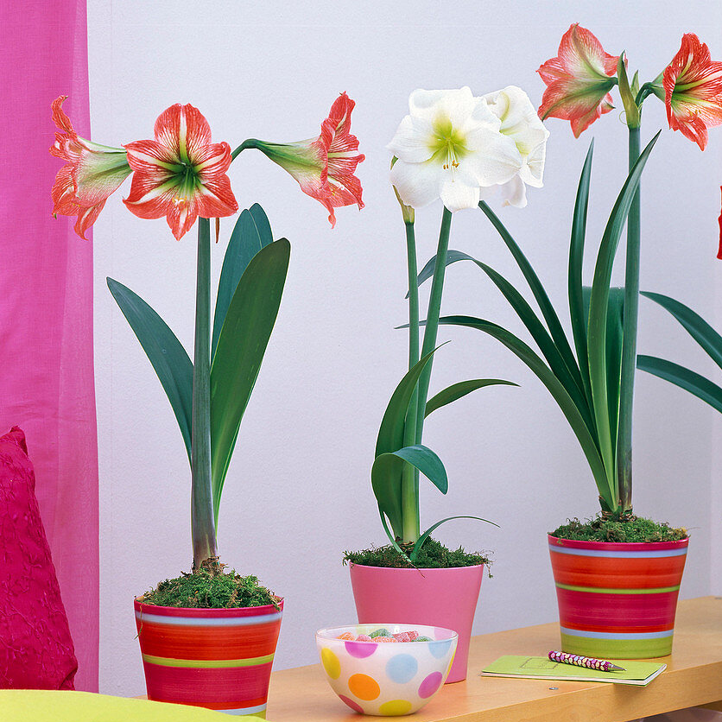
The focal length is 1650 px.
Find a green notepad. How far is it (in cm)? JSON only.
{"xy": [573, 671], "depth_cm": 174.2}
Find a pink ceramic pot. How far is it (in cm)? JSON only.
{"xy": [421, 601], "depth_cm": 167.9}
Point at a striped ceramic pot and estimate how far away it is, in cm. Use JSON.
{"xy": [209, 655], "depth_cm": 150.4}
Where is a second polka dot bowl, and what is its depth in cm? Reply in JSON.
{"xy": [387, 667], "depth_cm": 154.5}
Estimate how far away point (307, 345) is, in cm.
219.7
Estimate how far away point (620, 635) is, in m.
1.808
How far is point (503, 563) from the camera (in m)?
2.446
